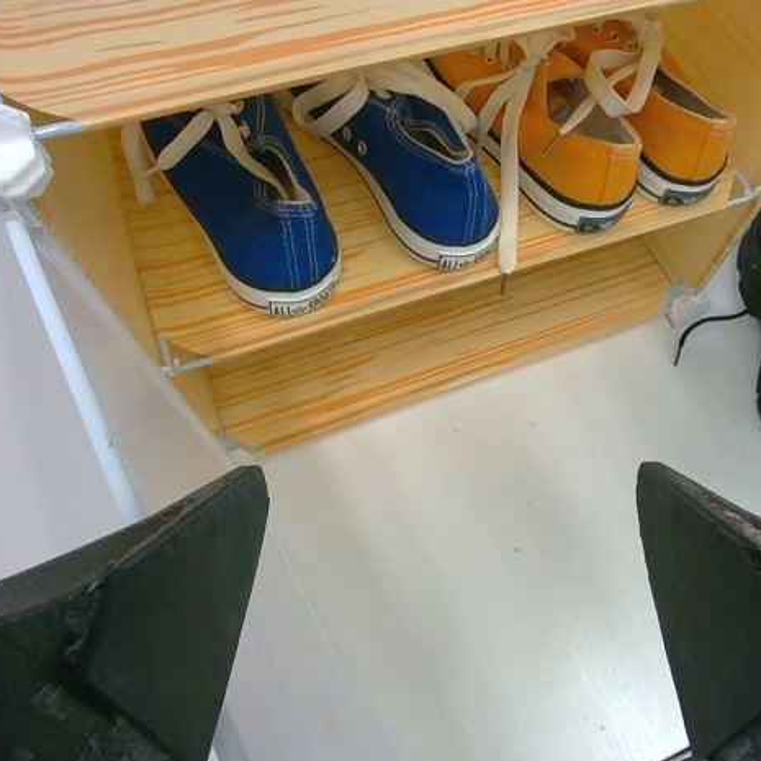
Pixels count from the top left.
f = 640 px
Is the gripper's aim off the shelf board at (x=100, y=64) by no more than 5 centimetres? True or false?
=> False
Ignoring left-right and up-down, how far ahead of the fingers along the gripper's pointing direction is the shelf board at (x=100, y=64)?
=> 5.4 inches
